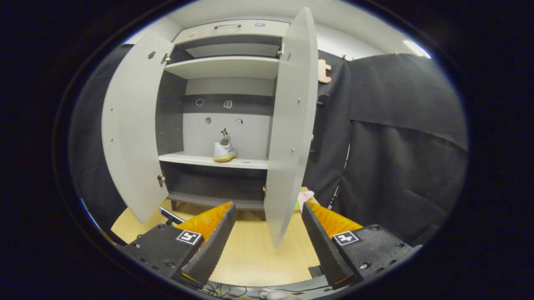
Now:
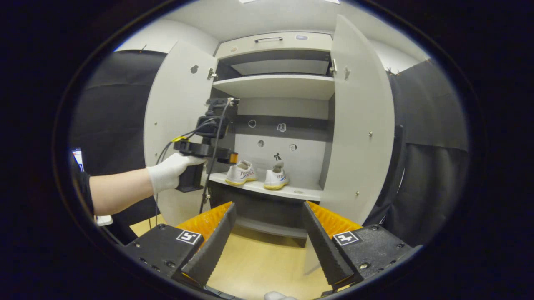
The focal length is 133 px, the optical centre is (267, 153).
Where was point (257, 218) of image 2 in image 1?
[213, 193]
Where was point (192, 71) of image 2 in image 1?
[149, 56]
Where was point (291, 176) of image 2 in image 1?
[238, 149]
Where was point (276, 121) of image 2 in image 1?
[222, 99]
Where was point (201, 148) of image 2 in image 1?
moved
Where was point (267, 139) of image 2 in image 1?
[214, 116]
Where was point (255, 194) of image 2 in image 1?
[208, 171]
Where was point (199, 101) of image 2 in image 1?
[151, 84]
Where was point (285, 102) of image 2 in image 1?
[231, 81]
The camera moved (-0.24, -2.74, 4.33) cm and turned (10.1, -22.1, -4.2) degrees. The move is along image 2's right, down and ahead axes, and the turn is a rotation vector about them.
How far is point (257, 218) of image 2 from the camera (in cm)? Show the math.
In image 1: (213, 193)
Lens distortion: too large to triangulate
Depth by eye ≈ 52.2 cm
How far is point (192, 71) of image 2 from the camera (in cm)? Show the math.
In image 1: (149, 56)
Lens distortion: too large to triangulate
Depth by eye ≈ 33.9 cm
